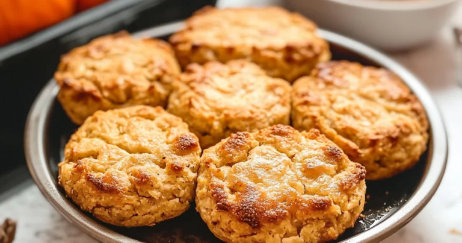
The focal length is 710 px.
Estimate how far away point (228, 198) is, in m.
0.295
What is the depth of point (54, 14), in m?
0.386
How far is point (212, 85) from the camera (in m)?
0.347
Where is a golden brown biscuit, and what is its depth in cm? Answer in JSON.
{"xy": [252, 40], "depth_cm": 37.4}
